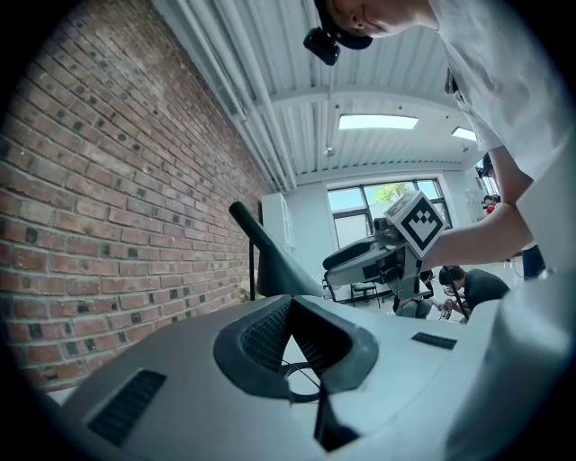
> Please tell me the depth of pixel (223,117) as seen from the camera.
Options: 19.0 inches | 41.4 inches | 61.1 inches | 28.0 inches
41.4 inches
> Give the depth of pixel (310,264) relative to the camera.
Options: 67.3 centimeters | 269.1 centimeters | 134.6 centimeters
269.1 centimeters
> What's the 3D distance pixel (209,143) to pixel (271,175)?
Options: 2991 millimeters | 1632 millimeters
1632 millimeters
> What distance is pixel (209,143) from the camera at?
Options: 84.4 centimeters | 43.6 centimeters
84.4 centimeters
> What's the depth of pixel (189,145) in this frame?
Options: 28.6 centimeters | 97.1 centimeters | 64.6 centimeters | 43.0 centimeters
64.6 centimeters
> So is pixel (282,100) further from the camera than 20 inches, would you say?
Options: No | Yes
Yes
